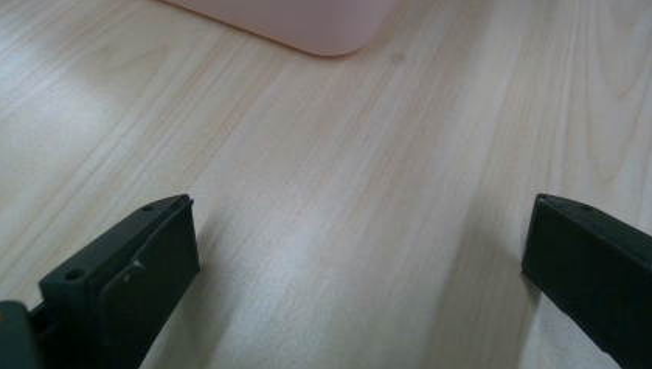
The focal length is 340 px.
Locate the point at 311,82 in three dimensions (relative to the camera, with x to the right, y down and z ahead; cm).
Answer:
(-0.6, -3.8, 12.7)

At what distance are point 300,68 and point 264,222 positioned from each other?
64 millimetres

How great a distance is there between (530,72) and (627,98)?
0.117ft

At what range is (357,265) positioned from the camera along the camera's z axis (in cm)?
9.6

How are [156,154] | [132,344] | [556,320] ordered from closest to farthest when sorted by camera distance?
1. [132,344]
2. [556,320]
3. [156,154]

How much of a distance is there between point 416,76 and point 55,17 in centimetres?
15.5

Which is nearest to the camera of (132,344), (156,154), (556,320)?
(132,344)

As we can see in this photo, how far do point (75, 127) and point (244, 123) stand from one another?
60 mm

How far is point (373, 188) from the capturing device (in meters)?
0.11

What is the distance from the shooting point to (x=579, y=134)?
0.387 feet

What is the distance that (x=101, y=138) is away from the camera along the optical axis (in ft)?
0.38

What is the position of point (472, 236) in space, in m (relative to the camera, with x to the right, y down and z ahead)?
(0.044, 0.016, 0.101)

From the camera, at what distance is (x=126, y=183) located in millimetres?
108

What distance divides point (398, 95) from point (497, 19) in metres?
0.06

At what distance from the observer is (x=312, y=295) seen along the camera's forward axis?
93 millimetres

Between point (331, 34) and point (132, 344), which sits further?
point (331, 34)

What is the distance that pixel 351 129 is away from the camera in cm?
11.8

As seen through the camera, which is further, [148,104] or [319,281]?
[148,104]

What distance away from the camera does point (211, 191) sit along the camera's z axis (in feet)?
0.35

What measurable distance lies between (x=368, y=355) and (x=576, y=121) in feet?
0.36

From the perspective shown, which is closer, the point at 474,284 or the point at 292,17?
the point at 474,284

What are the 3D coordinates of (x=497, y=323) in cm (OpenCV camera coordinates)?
(4.6, 3.7, 9.0)

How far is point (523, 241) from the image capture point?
100 millimetres
